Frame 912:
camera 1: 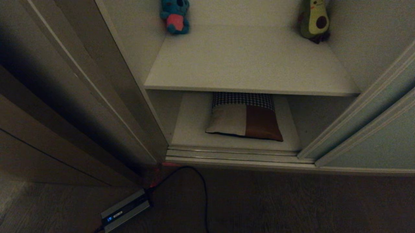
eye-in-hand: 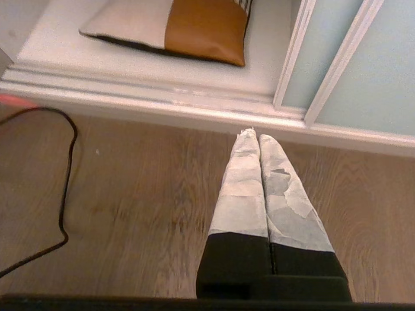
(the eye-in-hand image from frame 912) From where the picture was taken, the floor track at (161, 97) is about 30.4 inches away.
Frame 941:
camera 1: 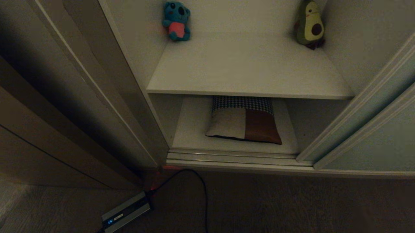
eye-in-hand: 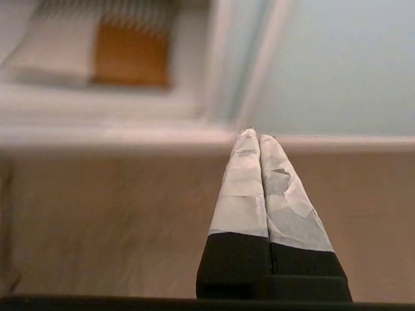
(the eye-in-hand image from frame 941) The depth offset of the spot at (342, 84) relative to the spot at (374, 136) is -8.7 inches.
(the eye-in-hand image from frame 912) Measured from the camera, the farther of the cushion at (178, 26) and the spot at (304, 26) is the cushion at (178, 26).
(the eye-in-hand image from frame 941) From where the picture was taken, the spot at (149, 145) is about 32.7 inches away.
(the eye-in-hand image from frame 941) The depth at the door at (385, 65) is 22.7 inches.
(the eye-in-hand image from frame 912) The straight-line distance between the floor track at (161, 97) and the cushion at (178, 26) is 7.4 inches.
